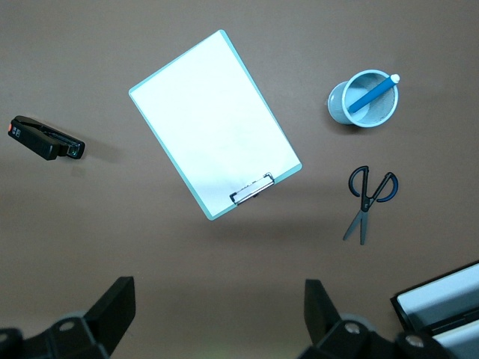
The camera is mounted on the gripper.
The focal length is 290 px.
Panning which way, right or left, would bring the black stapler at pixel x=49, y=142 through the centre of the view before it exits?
Left

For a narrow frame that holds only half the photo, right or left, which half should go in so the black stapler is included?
Left

